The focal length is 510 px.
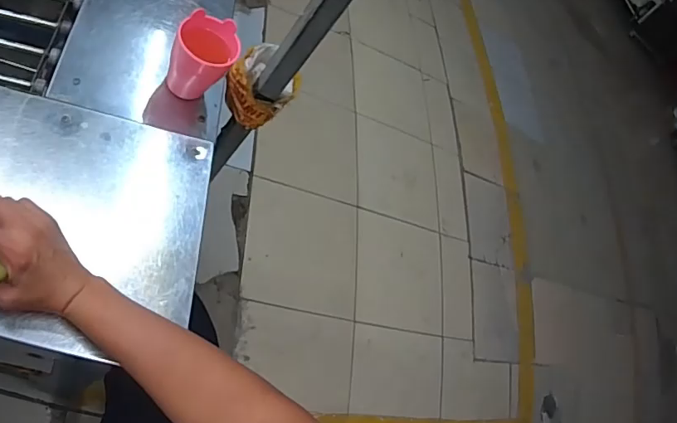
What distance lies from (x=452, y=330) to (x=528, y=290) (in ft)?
1.688

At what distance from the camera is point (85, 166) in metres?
0.536

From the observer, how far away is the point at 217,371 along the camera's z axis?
42.2 centimetres

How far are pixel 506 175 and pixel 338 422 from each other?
1367mm

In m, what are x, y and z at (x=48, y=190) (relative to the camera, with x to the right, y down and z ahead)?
(-0.320, -0.021, 0.501)

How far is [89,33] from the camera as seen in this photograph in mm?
608

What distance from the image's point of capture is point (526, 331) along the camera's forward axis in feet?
6.687

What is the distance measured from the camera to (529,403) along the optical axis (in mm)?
1918

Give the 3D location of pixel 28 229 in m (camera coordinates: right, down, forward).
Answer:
(-0.279, 0.020, 0.402)

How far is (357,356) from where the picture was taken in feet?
5.022

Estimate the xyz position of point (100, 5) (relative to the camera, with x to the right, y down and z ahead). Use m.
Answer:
(-0.329, -0.300, 0.630)

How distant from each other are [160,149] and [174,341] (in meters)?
0.264

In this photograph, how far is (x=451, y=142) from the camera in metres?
2.185

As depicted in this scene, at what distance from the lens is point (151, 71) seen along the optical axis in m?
0.631

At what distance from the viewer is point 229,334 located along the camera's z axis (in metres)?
1.339
